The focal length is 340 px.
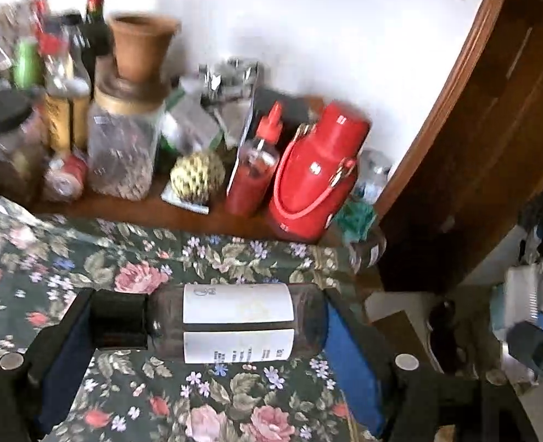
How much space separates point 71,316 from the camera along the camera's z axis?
0.278 ft

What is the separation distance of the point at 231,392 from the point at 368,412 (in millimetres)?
278

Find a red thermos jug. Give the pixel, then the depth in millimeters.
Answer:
(313, 176), 426 millimeters

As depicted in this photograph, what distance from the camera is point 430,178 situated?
168.2 cm

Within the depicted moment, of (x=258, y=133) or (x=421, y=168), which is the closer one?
(x=258, y=133)

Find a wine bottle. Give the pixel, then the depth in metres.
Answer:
(97, 11), 0.368 metres

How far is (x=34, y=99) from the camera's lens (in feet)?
1.183

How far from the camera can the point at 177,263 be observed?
1.300ft

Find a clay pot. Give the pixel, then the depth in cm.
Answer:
(143,44), 31.2 cm

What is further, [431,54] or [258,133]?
[431,54]

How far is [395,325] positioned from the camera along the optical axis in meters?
0.804

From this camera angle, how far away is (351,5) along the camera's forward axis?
22.57 inches

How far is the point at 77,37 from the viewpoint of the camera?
13.86 inches

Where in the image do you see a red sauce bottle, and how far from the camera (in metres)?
(256, 165), 0.451 metres

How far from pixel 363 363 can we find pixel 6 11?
76.5 centimetres

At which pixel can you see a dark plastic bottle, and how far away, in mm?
(237, 327), 99 mm

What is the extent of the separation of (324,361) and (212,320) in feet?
1.045

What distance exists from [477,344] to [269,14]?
156.7cm

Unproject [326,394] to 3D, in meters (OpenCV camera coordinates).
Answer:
(0.070, 0.195, 0.344)

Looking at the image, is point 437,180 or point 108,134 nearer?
point 108,134

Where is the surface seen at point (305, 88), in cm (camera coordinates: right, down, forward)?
(8.3, -29.1, 70.8)

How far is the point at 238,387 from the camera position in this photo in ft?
1.043
